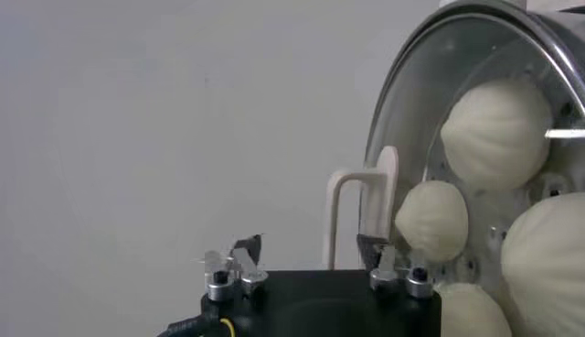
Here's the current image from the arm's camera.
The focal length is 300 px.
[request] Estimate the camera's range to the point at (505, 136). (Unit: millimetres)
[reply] about 202 millimetres
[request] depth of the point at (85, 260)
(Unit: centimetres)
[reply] about 56.0 centimetres
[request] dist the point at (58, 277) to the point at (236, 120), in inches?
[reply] about 17.8 inches
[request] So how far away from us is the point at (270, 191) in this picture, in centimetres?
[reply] about 54.8 centimetres
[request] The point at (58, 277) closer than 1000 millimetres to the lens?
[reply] yes
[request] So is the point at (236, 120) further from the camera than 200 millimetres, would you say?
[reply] yes
